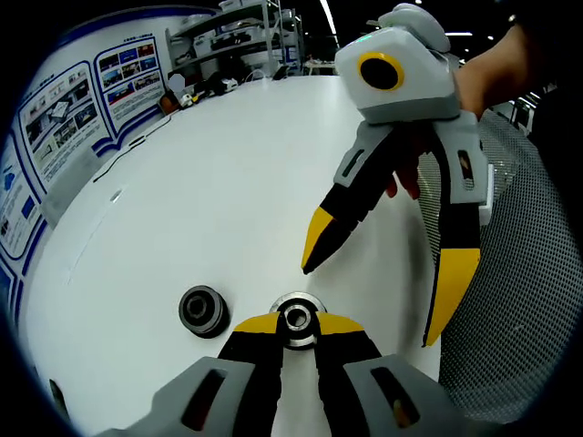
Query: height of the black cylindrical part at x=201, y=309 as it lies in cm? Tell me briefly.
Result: As it sits, the black cylindrical part at x=201, y=309 is 2.2cm tall.
